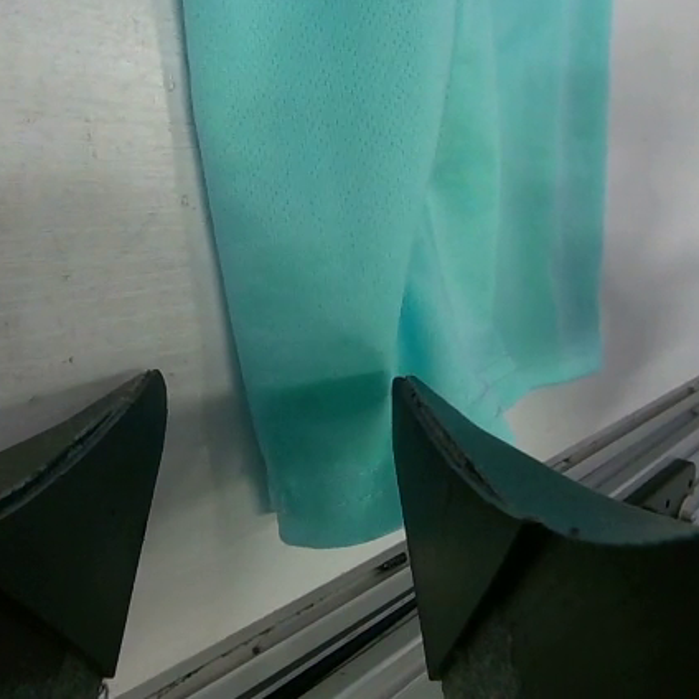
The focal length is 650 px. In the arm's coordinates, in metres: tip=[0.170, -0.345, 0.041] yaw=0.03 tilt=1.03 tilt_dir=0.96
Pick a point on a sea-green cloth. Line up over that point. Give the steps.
Sea-green cloth: pixel (398, 65)
Where the gripper would land: (220, 369)
Error right in the picture ≈ 0.026 m
Error up in the picture ≈ 0.073 m
Picture right, in the arm's axes = (cos(yaw), sin(yaw)) = (cos(0.03), sin(0.03)) = (1.000, 0.030)
Picture up, in the arm's axes = (-sin(yaw), cos(yaw)) = (-0.030, 1.000)
Move = error right * picture right + error up * picture up = 0.026 * (1.000, 0.030) + 0.073 * (-0.030, 1.000) = (0.024, 0.074) m
Goal = tip + move = (0.170, -0.345) + (0.024, 0.074) = (0.194, -0.271) m
Distance to move = sqrt(0.024^2 + 0.074^2) = 0.078 m
Lined up before moving (within 0.02 m)? 0.078 >= 0.02, so no
